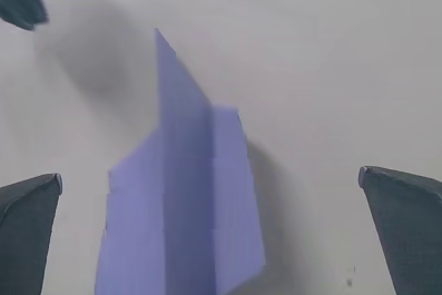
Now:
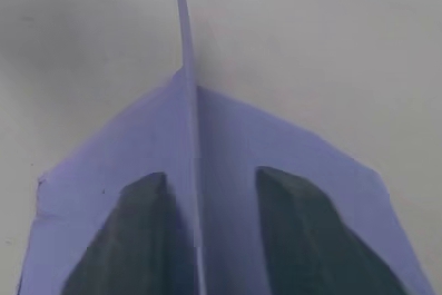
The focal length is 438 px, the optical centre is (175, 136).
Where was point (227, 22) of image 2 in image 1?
[234, 43]
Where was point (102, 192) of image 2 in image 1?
[159, 168]
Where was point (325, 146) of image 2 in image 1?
[286, 127]
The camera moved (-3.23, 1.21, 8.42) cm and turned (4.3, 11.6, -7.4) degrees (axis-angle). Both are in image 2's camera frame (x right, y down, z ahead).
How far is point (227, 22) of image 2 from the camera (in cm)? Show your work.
Same point in image 1: (234, 43)
Lens distortion: small
Corrected for the turn = (234, 43) rotated by (-4.3, -11.6, 7.4) degrees = (154, 80)
Shift in x = 154 - 227 = -73 px
Pixels from centre = 154 - 175 = -21 px
Depth = (focal length * move right - pixels from centre * move ahead) / shift = (438 * (-3.23) - (-21) * 8.42) / (-73) = (-1414.74 - (-176.82)) / (-73) = -1237.92 / (-73) = 17.0 cm
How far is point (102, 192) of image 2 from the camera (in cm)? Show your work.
Same point in image 1: (159, 168)
Lens distortion: small
Corrected for the turn = (159, 168) rotated by (-4.3, -11.6, 7.4) degrees = (62, 194)
Shift in x = 62 - 102 = -40 px
Pixels from centre = 62 - 175 = -113 px
Depth = (focal length * move right - pixels from centre * move ahead) / shift = (438 * (-3.23) - (-113) * 8.42) / (-40) = (-1414.74 - (-951.46)) / (-40) = -463.28 / (-40) = 11.6 cm
